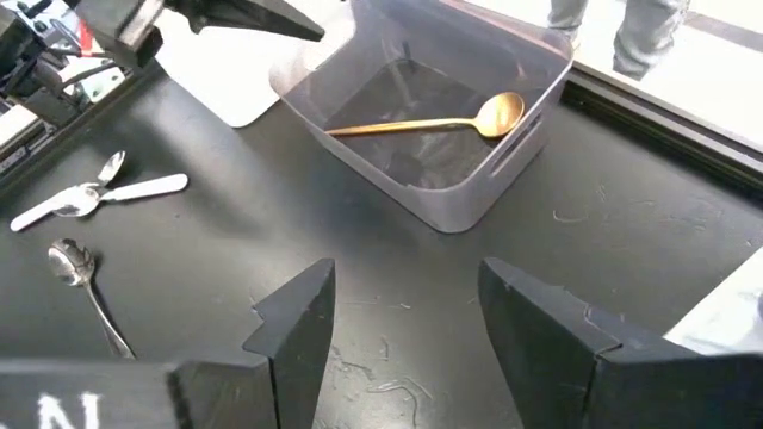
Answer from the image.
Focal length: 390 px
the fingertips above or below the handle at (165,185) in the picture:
below
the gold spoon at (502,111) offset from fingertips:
right 9 cm, then up 2 cm, then forward 22 cm
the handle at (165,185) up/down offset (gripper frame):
down 6 cm
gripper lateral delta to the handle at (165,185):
left 23 cm
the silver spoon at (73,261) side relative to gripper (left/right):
left
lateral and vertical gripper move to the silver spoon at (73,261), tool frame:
left 30 cm, then down 12 cm
